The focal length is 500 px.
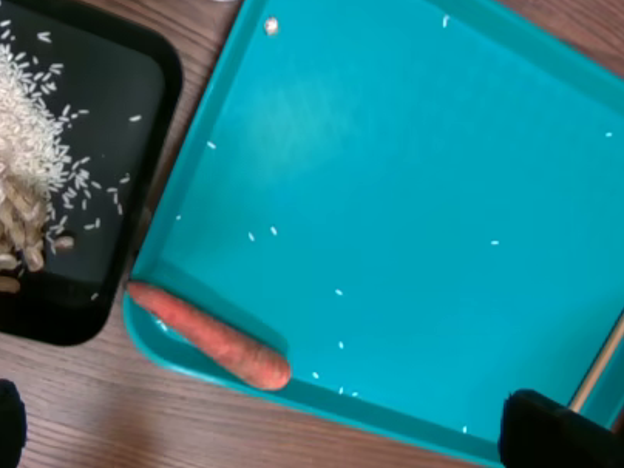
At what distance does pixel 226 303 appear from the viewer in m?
0.337

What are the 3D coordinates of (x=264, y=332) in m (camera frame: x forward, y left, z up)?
(0.350, 0.034, -0.069)

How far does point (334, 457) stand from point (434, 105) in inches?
10.79

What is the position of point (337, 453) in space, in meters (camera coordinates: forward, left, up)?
(0.396, -0.019, -0.172)

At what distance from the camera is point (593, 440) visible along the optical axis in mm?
76

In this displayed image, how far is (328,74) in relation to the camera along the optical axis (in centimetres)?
32.0

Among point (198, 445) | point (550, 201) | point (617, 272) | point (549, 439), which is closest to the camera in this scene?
point (549, 439)

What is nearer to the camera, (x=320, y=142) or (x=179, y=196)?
(x=179, y=196)

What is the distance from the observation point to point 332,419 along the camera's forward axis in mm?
368

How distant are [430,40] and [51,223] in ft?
0.876

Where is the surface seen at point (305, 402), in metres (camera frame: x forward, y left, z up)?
(0.360, 0.006, -0.120)

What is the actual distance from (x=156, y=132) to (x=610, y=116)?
0.324m

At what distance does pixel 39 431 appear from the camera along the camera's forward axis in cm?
32.5

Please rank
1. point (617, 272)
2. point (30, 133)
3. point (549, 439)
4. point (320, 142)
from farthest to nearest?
1. point (617, 272)
2. point (320, 142)
3. point (30, 133)
4. point (549, 439)

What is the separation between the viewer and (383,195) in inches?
13.77

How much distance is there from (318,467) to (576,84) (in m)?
0.340

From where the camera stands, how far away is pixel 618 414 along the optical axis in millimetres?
461

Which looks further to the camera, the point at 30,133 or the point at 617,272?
the point at 617,272

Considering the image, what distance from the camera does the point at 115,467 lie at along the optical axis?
34.7cm

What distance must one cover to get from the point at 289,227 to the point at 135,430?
18.0 cm

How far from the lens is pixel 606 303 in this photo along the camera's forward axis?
0.426m

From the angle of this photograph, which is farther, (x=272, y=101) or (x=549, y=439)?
(x=272, y=101)

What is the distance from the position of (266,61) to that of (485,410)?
12.64 inches
